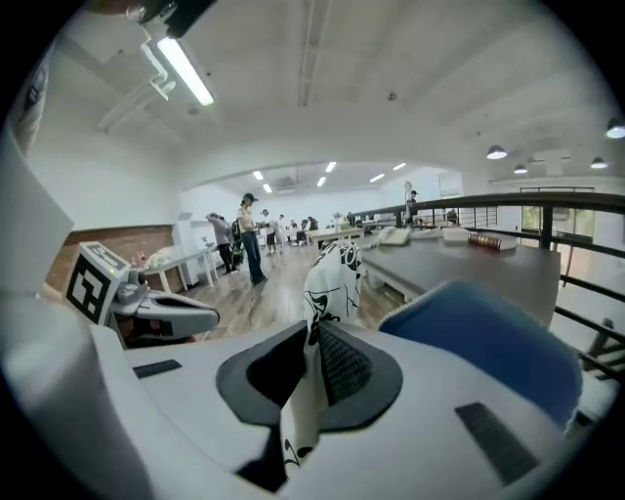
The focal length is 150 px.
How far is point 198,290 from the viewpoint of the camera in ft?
8.29

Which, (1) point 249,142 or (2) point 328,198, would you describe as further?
(2) point 328,198

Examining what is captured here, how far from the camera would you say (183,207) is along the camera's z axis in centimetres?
251.9

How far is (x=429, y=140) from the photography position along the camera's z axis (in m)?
2.91

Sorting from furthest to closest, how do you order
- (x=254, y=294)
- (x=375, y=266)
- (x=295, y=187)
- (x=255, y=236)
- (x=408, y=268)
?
(x=295, y=187) → (x=255, y=236) → (x=254, y=294) → (x=375, y=266) → (x=408, y=268)

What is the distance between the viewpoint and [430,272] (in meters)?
0.41

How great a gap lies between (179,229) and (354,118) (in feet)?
15.08

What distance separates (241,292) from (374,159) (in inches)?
152.14

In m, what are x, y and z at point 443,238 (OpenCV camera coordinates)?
(0.839, -0.068, 0.775)

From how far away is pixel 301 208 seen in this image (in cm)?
577.6

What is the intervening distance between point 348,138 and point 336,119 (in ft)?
1.65

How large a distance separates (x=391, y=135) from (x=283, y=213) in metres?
4.44

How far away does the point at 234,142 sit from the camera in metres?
2.45

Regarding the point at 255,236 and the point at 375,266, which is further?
the point at 255,236

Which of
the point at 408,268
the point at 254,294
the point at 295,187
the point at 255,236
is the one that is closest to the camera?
the point at 408,268

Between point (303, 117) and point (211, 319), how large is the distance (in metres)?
3.71

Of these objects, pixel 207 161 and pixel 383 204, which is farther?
pixel 383 204

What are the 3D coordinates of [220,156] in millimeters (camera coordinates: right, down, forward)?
(-1968, -1934, 2469)

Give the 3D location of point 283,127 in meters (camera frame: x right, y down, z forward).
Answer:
(-0.639, -2.530, 2.511)

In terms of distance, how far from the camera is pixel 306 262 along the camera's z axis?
12.149 feet

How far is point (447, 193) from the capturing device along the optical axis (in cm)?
427.7

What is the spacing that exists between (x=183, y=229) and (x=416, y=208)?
164.78 inches

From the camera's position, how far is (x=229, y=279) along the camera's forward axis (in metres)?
3.05
